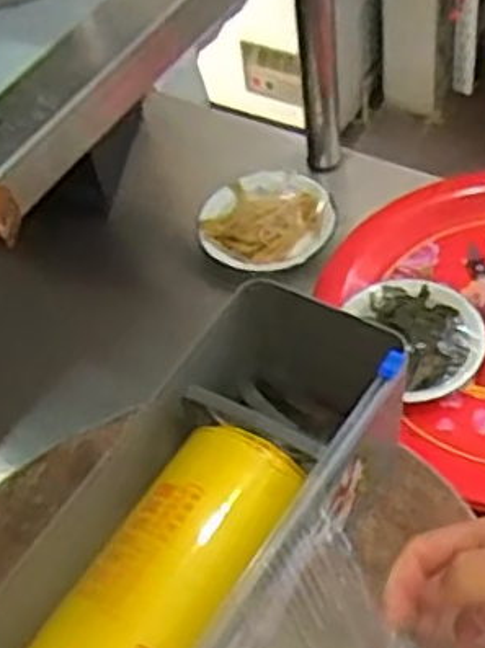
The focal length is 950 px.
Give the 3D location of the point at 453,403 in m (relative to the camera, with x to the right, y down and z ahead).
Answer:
(0.178, 0.068, 0.794)

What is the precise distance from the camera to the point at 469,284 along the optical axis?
88.3 centimetres

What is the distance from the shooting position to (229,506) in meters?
0.562

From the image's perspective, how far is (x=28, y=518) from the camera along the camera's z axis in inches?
27.37

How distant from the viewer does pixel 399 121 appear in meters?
2.286

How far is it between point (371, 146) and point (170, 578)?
1897 mm

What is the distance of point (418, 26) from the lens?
2096 millimetres

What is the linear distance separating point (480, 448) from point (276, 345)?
0.217m

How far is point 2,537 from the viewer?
2.242ft

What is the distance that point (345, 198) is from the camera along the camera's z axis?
3.394 feet

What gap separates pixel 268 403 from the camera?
2.307 ft

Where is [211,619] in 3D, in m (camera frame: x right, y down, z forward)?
(-0.019, 0.170, 0.534)

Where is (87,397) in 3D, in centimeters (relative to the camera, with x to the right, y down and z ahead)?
(-13.6, 6.8, 86.2)

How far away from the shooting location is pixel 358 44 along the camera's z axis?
6.869ft
